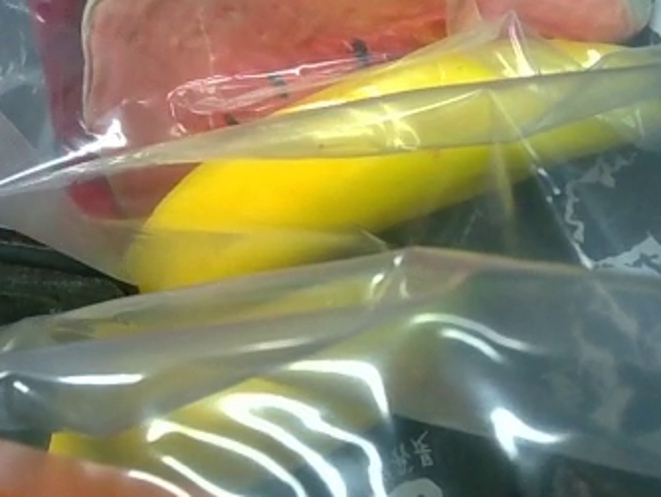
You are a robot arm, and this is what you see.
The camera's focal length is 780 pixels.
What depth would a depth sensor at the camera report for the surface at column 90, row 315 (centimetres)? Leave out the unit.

15.2

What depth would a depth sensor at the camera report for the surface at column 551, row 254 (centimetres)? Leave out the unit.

14.7

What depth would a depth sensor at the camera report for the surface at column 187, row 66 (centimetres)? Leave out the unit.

17.4

